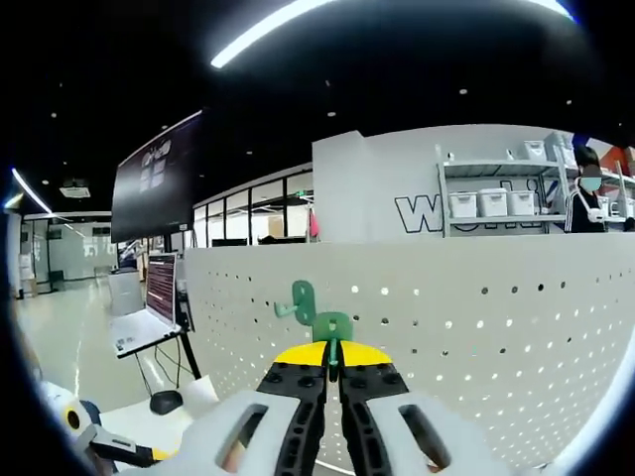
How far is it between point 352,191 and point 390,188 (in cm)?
48.3

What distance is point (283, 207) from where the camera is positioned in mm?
3820

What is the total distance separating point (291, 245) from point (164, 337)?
1.967 feet

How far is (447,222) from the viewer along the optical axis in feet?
5.599

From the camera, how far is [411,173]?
2368mm

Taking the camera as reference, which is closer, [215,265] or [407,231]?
[215,265]

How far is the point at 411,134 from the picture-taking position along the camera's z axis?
7.621ft

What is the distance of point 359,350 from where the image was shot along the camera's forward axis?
3.82 inches

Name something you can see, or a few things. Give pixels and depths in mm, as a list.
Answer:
- small green plastic hook [327, 324]: 120 mm

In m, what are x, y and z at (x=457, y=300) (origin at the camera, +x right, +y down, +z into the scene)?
(0.093, 0.041, 0.129)

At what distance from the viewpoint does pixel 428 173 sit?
89.43 inches

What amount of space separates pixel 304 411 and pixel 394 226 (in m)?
2.584

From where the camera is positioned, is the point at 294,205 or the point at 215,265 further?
the point at 294,205

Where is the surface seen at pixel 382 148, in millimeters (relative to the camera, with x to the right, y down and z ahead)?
(694, -1269, 2509)

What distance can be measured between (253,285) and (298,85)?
95.53 inches

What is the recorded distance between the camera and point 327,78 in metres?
1.747

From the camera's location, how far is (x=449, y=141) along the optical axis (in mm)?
2086

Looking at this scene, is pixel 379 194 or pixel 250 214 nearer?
pixel 379 194
